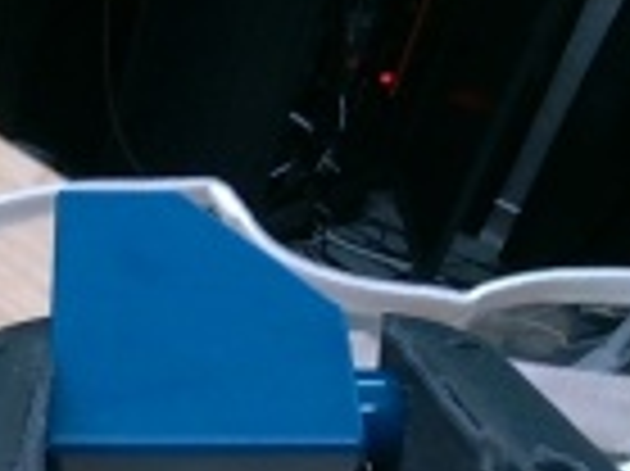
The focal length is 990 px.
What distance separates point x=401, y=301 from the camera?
11.2 inches
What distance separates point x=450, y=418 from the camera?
3.4 inches
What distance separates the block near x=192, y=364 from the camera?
3.7 inches
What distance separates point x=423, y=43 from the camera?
83.1 inches
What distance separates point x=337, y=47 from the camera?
81.0 inches
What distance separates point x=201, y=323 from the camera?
3.8 inches
